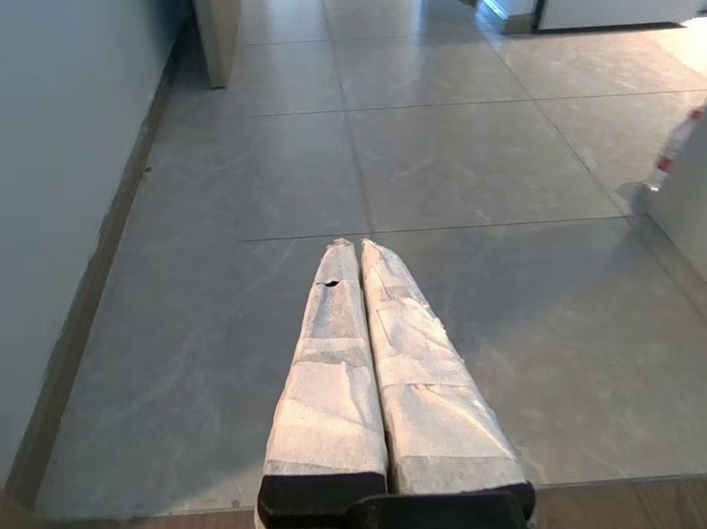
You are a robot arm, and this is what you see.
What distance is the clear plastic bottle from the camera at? 113.1 cm
